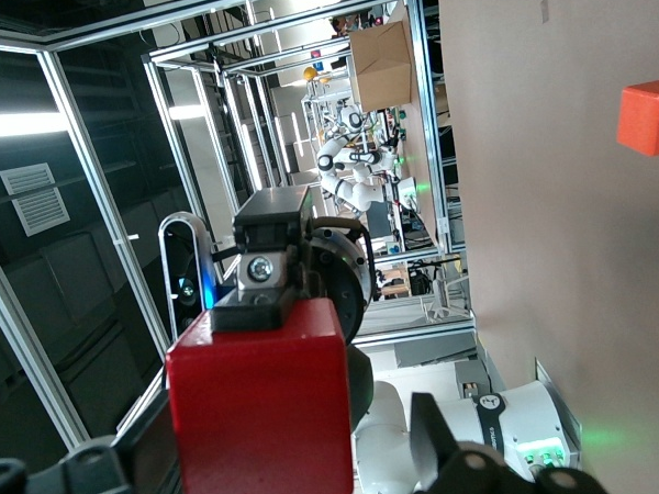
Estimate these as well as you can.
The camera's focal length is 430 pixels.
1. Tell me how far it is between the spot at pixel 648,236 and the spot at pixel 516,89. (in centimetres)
38.7 centimeters
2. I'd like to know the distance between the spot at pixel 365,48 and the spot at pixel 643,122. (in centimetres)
189.4 centimeters
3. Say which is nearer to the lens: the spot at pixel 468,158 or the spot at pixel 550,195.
The spot at pixel 550,195
